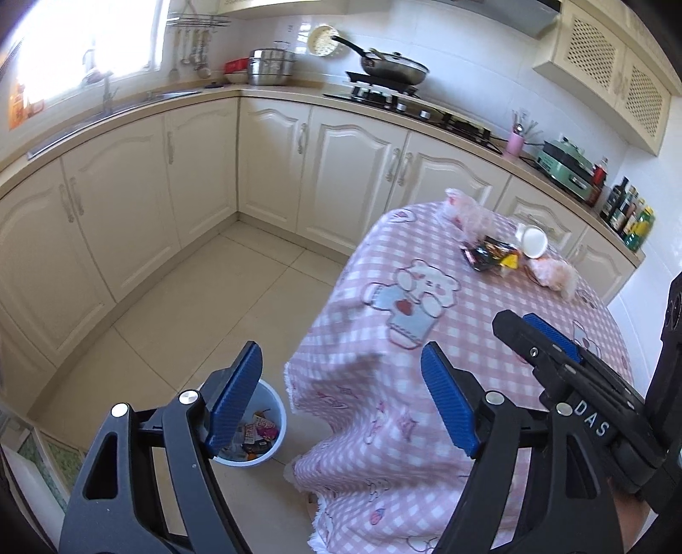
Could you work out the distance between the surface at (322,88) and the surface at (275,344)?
1466 mm
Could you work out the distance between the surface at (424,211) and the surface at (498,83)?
1238 mm
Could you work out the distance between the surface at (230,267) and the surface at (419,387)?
1184 mm
